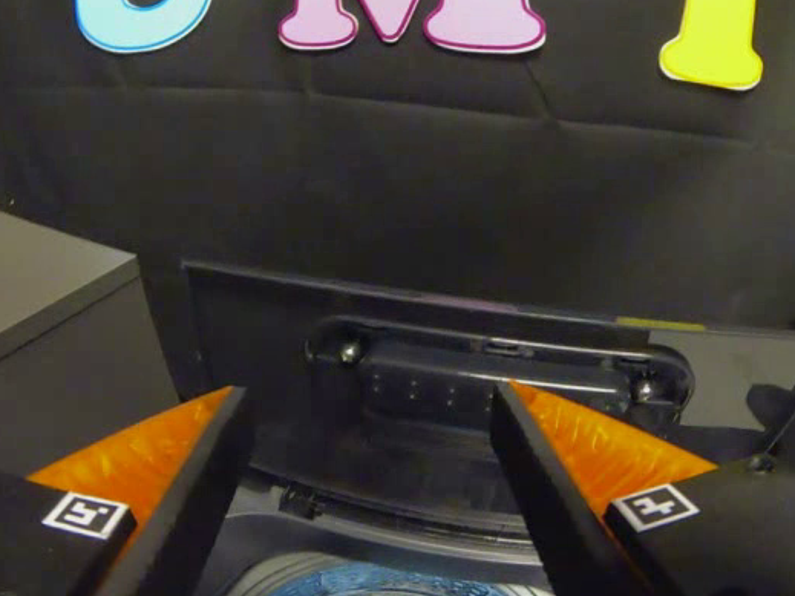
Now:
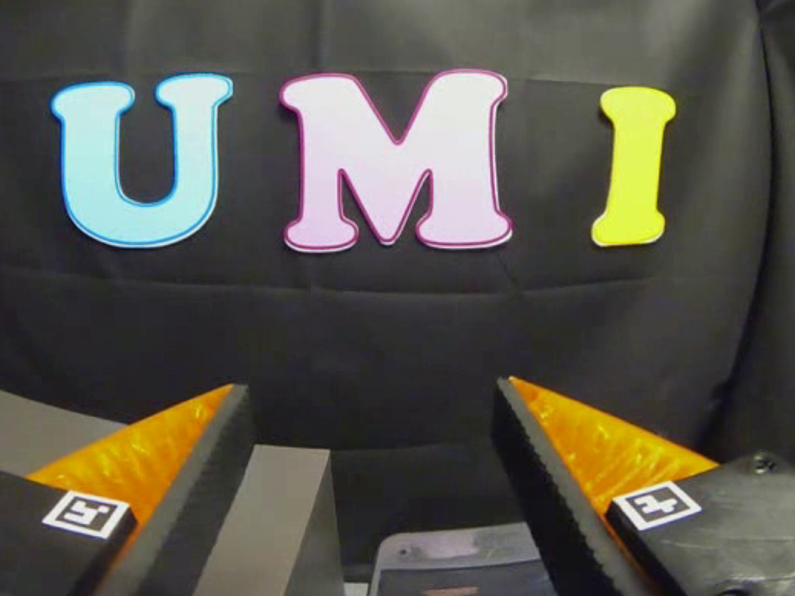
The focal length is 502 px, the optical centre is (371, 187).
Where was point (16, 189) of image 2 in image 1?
[43, 17]
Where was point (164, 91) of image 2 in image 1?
out of view
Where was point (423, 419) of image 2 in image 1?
[421, 253]
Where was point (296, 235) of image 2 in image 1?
[290, 30]
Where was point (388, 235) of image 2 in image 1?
[391, 30]
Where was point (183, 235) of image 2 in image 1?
[180, 34]
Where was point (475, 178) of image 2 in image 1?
out of view
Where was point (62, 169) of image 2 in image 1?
out of view
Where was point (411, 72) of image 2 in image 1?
out of view
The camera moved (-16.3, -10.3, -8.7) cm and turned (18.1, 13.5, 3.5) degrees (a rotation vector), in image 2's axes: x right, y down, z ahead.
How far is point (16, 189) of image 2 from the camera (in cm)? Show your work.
Match in image 1: (43, 17)
Lens distortion: too large to triangulate
Estimated depth ≈ 74.3 cm
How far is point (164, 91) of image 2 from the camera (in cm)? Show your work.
Match in image 1: out of view, so can't triangulate
Estimated depth ≈ 74.6 cm
